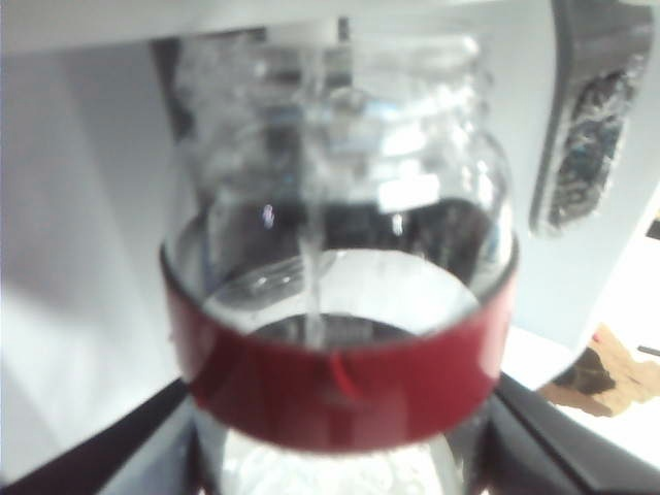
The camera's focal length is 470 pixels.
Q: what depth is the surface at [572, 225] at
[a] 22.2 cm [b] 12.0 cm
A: a
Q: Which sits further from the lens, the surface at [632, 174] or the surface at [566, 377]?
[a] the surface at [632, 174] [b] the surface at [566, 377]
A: b
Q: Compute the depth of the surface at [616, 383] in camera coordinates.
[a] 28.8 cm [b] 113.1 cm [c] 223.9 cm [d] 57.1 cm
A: a
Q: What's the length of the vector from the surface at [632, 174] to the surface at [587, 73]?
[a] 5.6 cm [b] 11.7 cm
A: a
